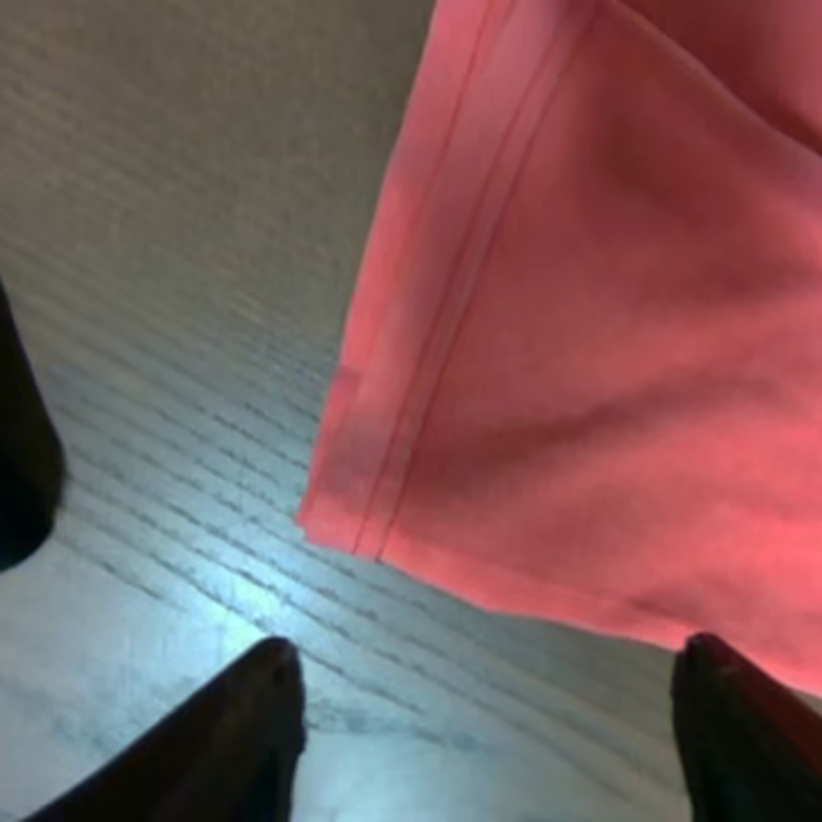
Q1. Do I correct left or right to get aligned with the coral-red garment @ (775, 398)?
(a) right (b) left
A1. (a)

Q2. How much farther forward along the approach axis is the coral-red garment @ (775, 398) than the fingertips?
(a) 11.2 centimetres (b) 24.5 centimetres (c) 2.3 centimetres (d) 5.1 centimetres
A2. (a)

